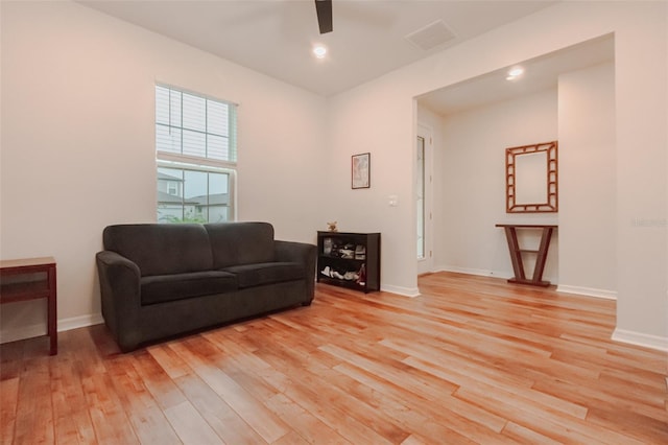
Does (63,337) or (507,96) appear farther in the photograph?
(507,96)

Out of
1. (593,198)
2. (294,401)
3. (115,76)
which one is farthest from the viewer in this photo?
(593,198)

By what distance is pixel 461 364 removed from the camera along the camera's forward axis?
2.01m

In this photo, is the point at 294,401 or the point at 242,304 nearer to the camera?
the point at 294,401

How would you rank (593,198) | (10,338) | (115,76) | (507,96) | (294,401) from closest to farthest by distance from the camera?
(294,401), (10,338), (115,76), (593,198), (507,96)

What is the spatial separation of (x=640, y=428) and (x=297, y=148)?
13.7 ft

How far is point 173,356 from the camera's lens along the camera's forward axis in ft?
6.98

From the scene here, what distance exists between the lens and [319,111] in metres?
4.76

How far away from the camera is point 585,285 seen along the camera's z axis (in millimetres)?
3828

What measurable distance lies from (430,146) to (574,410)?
4.54 metres

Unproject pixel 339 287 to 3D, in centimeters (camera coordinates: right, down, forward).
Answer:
(8, 92, 424)

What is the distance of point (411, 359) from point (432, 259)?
3740mm

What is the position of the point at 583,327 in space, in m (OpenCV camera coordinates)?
(2.21, 0.93, 2.66)

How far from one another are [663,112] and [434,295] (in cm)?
264

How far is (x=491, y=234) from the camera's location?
5070mm

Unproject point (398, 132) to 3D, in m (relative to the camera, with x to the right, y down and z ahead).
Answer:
(0.83, -1.17, 3.90)

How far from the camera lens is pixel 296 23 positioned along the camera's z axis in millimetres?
2969

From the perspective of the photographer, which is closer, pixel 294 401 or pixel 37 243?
pixel 294 401

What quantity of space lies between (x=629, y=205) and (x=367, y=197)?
8.75 feet

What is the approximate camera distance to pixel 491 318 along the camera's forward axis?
294cm

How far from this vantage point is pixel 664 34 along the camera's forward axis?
221cm

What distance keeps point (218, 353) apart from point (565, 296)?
4029 millimetres

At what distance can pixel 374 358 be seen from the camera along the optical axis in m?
2.09
